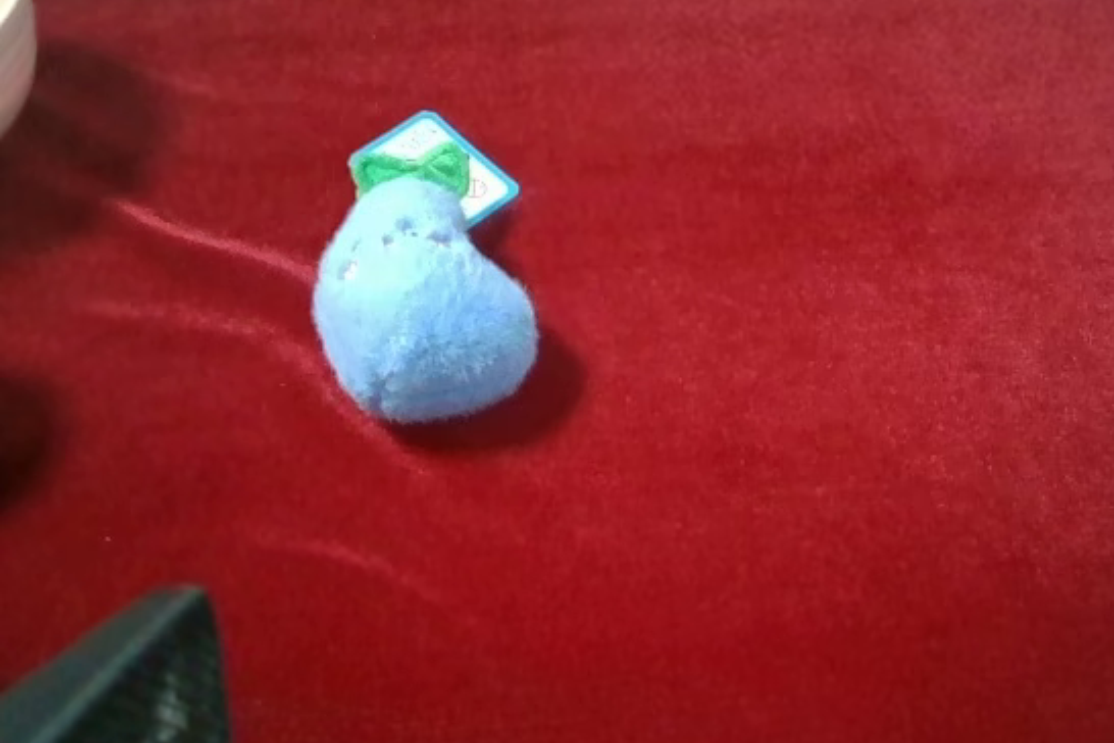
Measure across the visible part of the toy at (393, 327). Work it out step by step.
Physical size: about 5.9 cm
Endpoints: (335, 372), (487, 257)
Apparent size = sqrt((487 - 335)^2 + (372 - 257)^2) = 191 px
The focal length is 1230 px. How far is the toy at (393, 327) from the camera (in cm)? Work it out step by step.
Distance = focal length * physical size / apparent size = 1230 * 5.9 / 191 = 38.0 cm
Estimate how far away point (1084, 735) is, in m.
0.331
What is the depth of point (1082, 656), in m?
0.346
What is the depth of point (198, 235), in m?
0.470
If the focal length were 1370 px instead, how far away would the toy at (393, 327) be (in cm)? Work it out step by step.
Distance = focal length * physical size / apparent size = 1370 * 5.9 / 191 = 42.3 cm
